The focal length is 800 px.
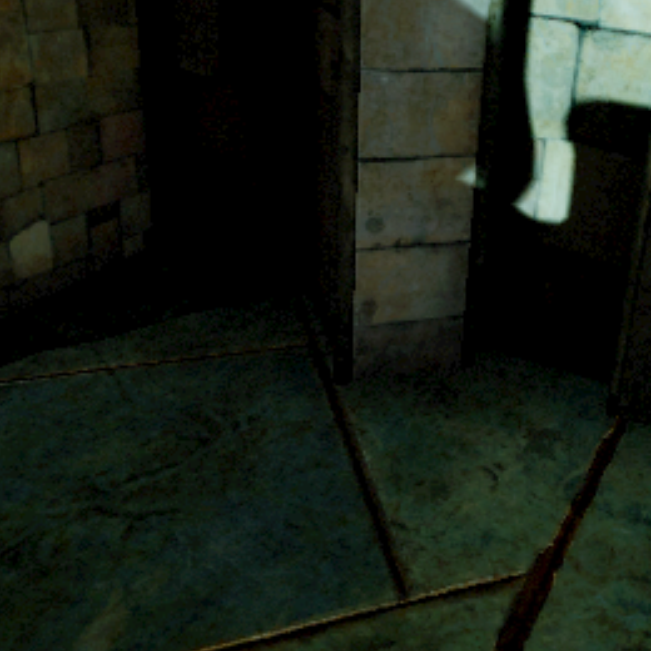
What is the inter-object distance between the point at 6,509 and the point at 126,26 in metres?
3.13

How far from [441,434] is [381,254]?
1046 millimetres

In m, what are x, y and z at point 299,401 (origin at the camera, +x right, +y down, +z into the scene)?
(-0.10, 0.40, 4.73)

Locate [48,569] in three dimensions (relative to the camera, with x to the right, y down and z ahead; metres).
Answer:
(-1.07, 0.96, 3.74)

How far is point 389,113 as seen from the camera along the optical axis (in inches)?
163

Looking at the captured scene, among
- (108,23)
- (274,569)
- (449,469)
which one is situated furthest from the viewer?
(108,23)

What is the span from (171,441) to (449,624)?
70.3 inches

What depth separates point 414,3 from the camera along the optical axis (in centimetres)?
388

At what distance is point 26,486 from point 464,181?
2616 millimetres

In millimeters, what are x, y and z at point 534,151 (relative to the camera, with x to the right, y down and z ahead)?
(1223, -1015, 4425)

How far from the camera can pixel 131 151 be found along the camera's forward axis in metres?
5.87

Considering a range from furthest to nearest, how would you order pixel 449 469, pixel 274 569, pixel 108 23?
pixel 108 23
pixel 449 469
pixel 274 569

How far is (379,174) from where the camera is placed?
429 cm

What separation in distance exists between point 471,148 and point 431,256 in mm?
672

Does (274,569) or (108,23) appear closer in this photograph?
(274,569)

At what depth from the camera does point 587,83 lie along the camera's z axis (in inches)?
161

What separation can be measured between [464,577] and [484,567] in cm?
11

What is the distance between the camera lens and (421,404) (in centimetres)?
466

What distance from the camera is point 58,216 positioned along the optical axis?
5.56 metres

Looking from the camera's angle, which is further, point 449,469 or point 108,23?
point 108,23

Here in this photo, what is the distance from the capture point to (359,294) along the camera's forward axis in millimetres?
4629

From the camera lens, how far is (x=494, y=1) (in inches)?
154
